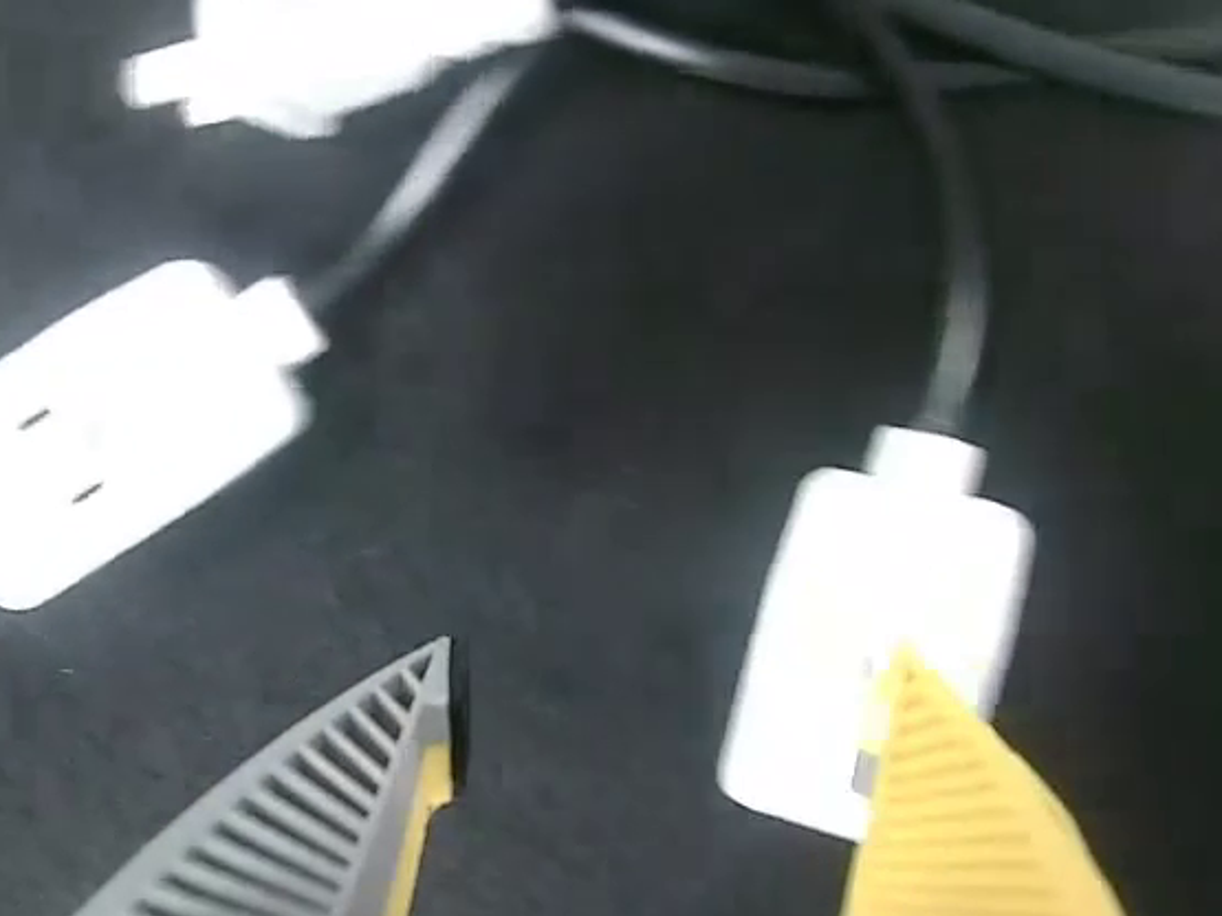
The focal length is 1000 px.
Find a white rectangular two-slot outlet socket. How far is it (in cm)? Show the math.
Position in the image: (148, 397)
Edge pixels: (55, 326), (181, 514)
Apparent span = √((181 - 55)² + (514 - 326)²) = 226 px
True span ≈ 2.9 cm
Depth = focal length · true span / apparent span = 1000 · 2.9 / 226 = 12.8 cm
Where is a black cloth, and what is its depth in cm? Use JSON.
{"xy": [657, 313], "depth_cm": 14.6}
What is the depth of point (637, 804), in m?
0.166
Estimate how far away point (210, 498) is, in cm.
15.7
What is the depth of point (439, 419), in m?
0.152
